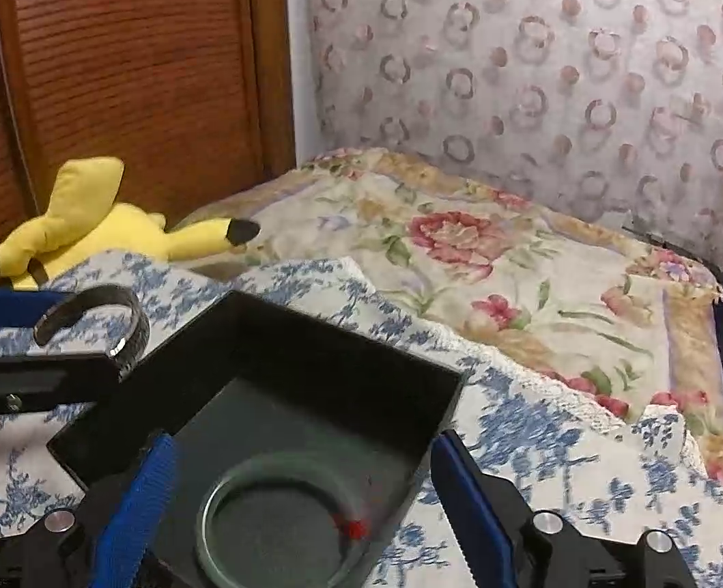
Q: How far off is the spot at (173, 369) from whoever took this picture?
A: About 0.19 metres
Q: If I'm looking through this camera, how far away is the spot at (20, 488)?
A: About 0.16 metres
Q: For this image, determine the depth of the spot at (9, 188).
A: About 0.61 metres
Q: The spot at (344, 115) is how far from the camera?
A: About 2.08 metres
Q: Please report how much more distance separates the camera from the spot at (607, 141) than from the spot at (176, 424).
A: About 1.34 metres
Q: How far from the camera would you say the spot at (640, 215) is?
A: About 1.61 metres
